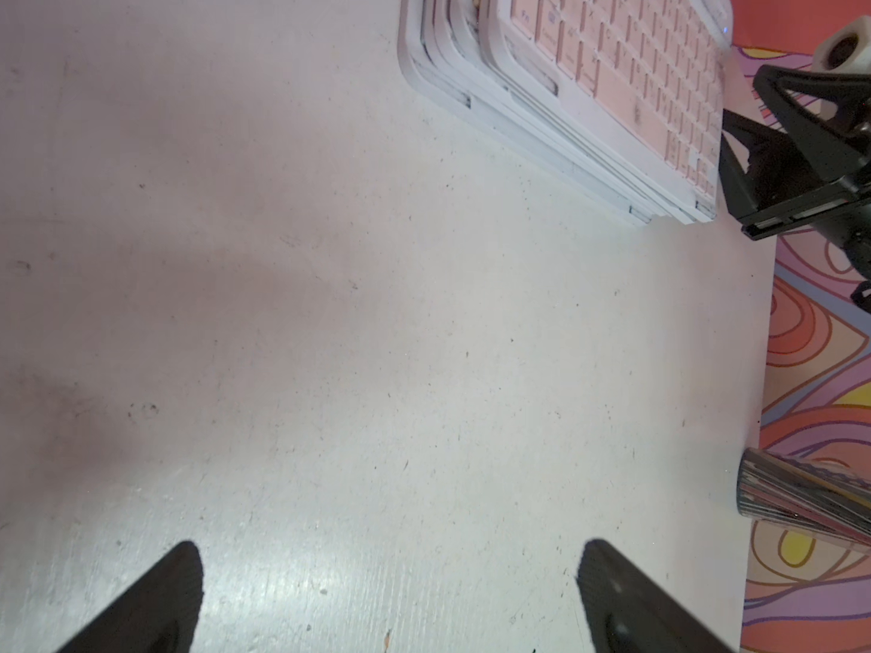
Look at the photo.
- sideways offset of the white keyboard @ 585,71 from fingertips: right 3.7 inches
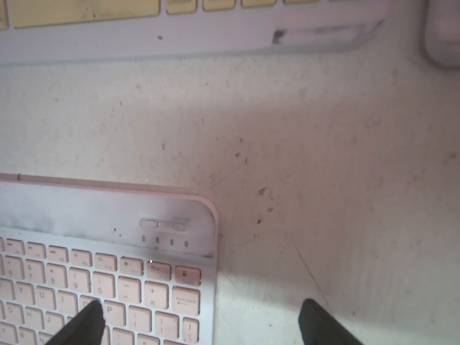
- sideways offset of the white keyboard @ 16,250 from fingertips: left 5.0 inches
